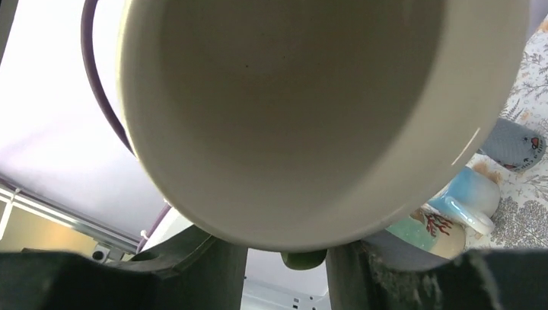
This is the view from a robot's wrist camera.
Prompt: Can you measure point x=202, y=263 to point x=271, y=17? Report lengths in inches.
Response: About 3.0 in

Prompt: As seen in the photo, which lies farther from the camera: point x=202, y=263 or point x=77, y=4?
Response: Point x=77, y=4

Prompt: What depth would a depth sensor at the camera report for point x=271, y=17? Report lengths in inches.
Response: About 4.1 in

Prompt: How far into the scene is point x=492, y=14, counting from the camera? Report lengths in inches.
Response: About 2.7 in

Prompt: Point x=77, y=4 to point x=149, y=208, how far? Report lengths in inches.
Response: About 18.1 in

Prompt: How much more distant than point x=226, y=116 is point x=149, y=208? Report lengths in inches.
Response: About 28.1 in

